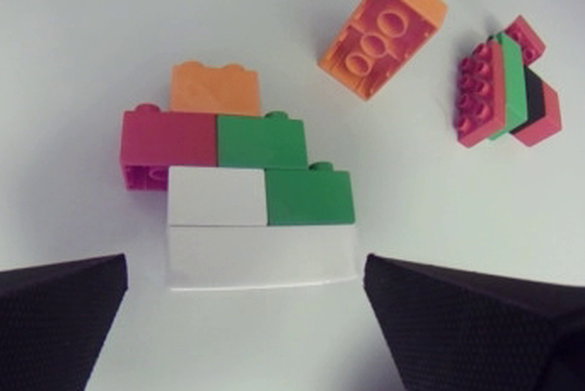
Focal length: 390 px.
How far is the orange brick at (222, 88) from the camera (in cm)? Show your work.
Actual size ~ 3.1 cm
Endpoints: (171, 85), (257, 91)
Size in the image = sqrt((257 - 171)**2 + (91 - 85)**2) = 86 px
Distance = focal length * actual size / size in the image = 390 * 3.1 / 86 = 14.1 cm
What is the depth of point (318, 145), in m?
0.173
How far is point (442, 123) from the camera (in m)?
0.199
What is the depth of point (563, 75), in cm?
26.8
